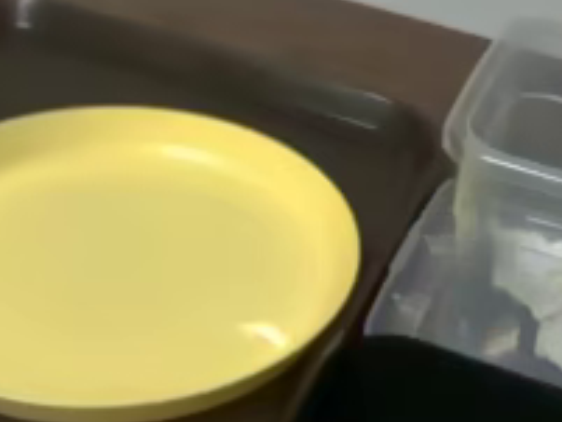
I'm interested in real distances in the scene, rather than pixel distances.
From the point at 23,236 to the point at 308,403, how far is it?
0.499 ft

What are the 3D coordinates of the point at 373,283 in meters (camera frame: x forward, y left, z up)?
(0.361, -0.038, -0.029)

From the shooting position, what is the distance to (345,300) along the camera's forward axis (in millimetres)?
349

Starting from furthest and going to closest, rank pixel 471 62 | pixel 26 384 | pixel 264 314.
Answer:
pixel 471 62
pixel 264 314
pixel 26 384

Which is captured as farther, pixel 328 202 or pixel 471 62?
pixel 471 62

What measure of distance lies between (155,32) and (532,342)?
0.30 m

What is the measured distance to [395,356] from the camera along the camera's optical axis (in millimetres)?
302

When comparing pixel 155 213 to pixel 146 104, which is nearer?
pixel 155 213

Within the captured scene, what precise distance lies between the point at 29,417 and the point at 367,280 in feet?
0.43

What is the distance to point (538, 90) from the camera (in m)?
0.38

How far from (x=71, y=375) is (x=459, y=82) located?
319mm

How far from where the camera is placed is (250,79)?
51.3 centimetres

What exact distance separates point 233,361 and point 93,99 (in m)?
0.21

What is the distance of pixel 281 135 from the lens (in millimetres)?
477

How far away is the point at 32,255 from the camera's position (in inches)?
14.91

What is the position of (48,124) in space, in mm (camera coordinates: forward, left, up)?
(430, 103, 40)

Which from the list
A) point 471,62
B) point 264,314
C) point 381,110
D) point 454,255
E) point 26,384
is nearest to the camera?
point 26,384

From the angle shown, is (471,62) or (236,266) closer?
(236,266)

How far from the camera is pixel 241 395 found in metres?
0.33

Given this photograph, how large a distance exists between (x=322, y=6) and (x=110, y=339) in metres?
0.35

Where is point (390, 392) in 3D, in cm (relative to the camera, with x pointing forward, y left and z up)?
(30.6, -3.7, -6.1)

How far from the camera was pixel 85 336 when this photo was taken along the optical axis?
34.4cm

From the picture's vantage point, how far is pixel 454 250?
0.39 metres
